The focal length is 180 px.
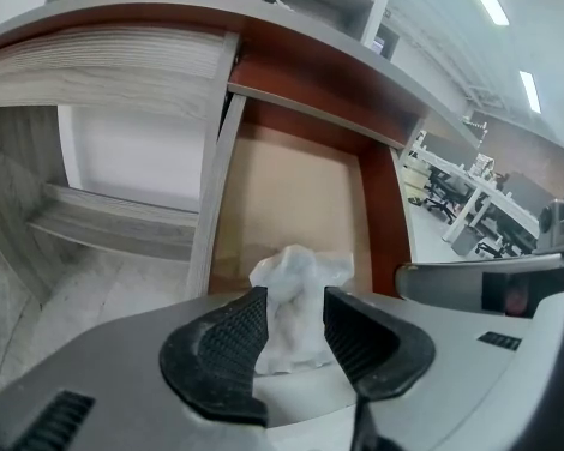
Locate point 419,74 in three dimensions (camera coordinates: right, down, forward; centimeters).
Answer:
(265.9, -282.4, 215.2)

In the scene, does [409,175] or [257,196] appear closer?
[257,196]

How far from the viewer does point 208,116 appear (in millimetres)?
126

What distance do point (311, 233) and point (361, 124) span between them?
0.403 ft

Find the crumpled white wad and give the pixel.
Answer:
(299, 271)

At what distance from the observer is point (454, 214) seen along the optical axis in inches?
84.72

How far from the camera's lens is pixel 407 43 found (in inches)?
70.26

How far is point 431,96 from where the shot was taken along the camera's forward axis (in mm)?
96

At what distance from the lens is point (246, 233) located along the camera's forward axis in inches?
6.37

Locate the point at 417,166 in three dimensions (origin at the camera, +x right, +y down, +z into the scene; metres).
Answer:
(1.886, -0.776, 2.031)

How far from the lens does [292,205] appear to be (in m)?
0.18

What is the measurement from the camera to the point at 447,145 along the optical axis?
4.885 feet

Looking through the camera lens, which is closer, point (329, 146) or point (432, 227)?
point (329, 146)

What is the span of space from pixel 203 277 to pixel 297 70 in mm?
168

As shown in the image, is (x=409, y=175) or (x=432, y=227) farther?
(x=409, y=175)

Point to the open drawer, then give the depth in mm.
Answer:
(286,178), 188 mm

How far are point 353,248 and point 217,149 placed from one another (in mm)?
170

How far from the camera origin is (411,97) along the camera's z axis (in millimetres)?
107

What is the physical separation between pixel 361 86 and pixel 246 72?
0.349ft
